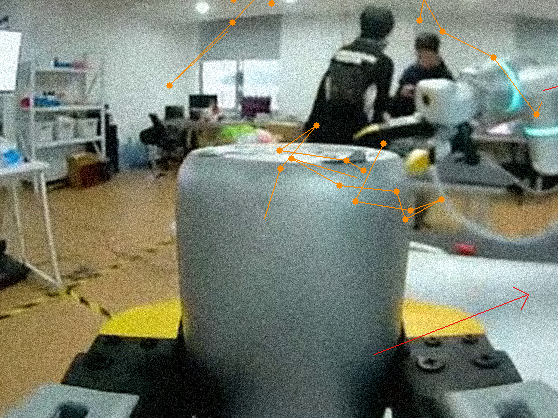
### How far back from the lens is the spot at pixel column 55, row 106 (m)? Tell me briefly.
About 3.74 meters.

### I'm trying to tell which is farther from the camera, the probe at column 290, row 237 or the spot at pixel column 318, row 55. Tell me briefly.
the spot at pixel column 318, row 55

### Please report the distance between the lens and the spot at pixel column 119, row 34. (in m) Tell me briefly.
Around 4.53 meters.

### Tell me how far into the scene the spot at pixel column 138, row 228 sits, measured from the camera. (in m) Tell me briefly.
About 2.99 meters.

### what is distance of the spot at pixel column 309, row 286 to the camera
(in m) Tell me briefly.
Roughly 0.07 meters.

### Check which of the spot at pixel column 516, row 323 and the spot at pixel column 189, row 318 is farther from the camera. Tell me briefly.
The spot at pixel column 516, row 323 is the farther one.

